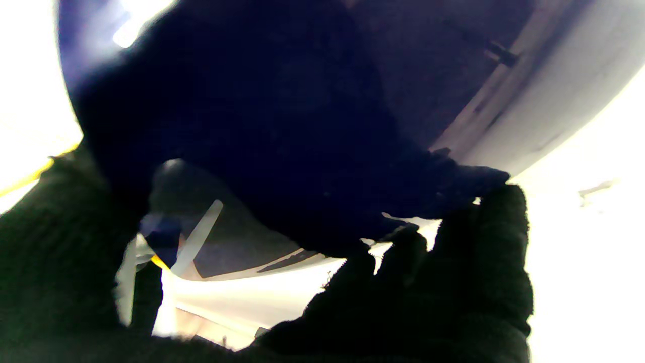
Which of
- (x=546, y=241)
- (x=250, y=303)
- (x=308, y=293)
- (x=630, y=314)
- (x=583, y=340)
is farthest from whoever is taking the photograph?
(x=250, y=303)

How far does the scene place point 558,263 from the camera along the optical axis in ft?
0.54

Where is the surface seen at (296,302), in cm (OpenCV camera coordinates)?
(-3.4, 16.1, 37.3)

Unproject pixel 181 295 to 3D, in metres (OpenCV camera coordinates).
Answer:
(-0.294, 0.234, 0.576)

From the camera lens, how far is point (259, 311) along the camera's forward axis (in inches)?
18.60

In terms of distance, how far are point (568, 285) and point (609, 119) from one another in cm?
12.9

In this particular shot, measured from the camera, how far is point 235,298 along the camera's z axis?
454mm

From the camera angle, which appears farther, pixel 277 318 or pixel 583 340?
pixel 277 318

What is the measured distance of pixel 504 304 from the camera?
0.216 feet

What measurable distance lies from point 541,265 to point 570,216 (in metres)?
0.05

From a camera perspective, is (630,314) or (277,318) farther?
(277,318)

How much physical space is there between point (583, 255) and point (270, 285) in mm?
305

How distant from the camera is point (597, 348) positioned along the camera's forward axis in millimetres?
225

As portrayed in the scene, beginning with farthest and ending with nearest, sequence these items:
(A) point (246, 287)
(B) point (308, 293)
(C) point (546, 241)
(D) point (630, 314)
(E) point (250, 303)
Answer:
(E) point (250, 303)
(A) point (246, 287)
(B) point (308, 293)
(D) point (630, 314)
(C) point (546, 241)

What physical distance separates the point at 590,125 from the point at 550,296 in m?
0.15

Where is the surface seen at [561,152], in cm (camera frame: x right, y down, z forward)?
(10.1, -1.3, 11.5)

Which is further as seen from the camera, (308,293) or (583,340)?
(308,293)

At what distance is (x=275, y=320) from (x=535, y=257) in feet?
1.41

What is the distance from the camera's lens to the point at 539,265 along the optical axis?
171 millimetres

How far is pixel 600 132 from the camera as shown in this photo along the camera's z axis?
0.10m

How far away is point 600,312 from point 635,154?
14.8 cm

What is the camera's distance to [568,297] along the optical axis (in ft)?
0.61

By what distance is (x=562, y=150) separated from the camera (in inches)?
4.50
